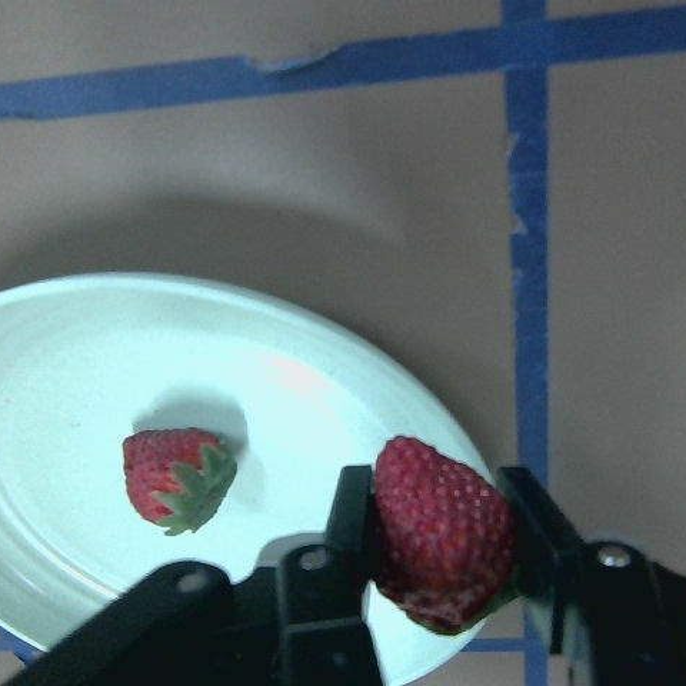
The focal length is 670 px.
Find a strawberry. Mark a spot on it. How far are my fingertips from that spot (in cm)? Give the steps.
Where the fingertips would meet: pixel (439, 503), depth ≈ 15.9 cm
Strawberry: pixel (445, 522), depth ≈ 12.5 cm
Ahead = object depth − fingertip depth = 12.5 − 15.9 = -3.4 cm
Right of the fingertips ≈ -0.1 cm
Down from the fingertips ≈ -0.5 cm
Distance = √(ahead² + right² + down²) = √((-3.4)² + (-0.1)² + (-0.5)²) = 3.4 cm
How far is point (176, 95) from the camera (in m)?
0.16
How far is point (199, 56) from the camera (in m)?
0.15
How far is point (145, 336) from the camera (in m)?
0.18
